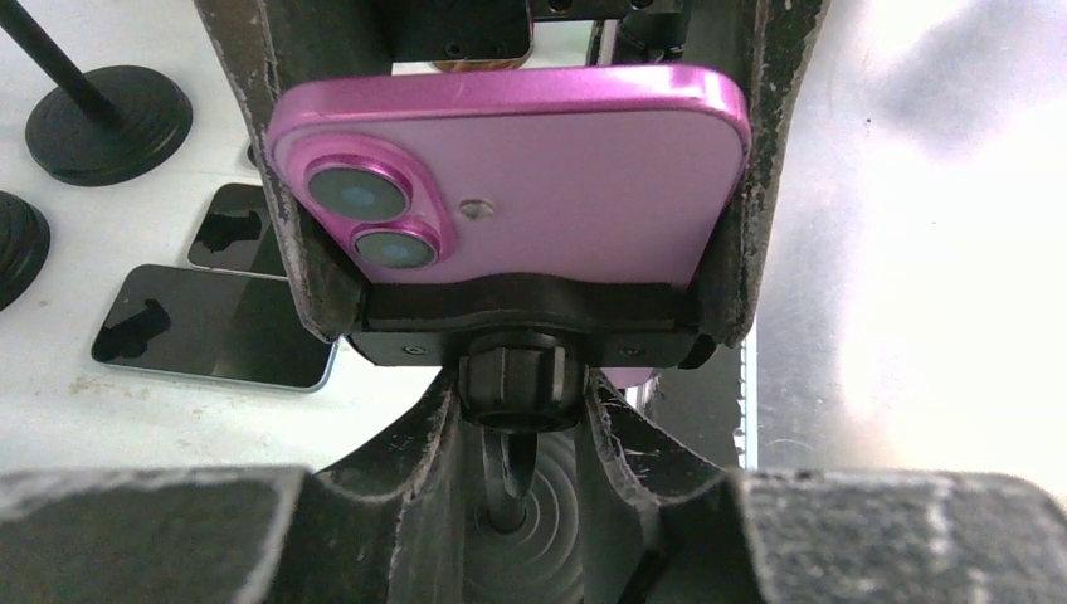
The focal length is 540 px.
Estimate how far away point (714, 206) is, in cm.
8.7
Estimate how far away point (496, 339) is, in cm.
11.1
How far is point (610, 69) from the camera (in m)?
0.070
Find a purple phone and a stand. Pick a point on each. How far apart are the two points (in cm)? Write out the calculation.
Purple phone: at (558, 173), depth ≈ 8.0 cm
Stand: at (108, 125), depth ≈ 40.2 cm
Difference across the image ≈ 34.5 cm
Depth difference = 40.2 − 8.0 = 32.2 cm
Straight-line distance = √(difference across the image² + depth difference²) = √(34.5² + 32.2²) = 47.2 cm
